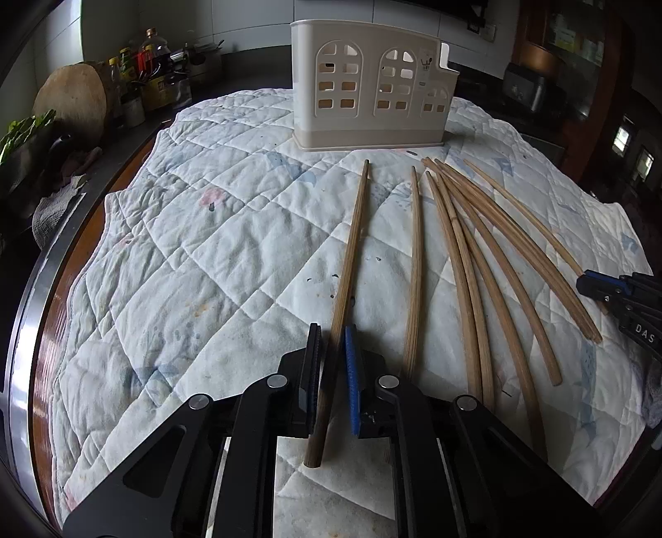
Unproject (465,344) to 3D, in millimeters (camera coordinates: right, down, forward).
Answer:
(72, 42, 122)

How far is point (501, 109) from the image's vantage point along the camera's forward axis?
2.227ft

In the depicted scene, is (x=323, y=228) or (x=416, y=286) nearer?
(x=416, y=286)

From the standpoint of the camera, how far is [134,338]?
0.117m

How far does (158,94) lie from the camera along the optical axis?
18.24 inches

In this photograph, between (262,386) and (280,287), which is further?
(280,287)

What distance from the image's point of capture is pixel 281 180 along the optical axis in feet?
0.698

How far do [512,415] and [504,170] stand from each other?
29.9cm

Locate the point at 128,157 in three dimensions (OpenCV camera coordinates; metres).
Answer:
(-0.387, -0.207, 0.328)

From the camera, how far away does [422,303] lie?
140mm

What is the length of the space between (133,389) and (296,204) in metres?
0.171

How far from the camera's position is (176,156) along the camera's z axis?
25.8cm

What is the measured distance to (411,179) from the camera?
221mm

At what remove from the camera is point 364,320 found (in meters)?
0.133

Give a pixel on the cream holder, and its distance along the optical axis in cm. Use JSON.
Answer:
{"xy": [364, 112], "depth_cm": 22.6}

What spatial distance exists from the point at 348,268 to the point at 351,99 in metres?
0.178

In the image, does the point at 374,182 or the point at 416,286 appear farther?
the point at 374,182

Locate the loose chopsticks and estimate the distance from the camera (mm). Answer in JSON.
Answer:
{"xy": [416, 269], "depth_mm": 150}

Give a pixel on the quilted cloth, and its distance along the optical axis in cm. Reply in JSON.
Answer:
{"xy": [206, 269], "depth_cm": 15.2}

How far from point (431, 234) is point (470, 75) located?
1.342 meters
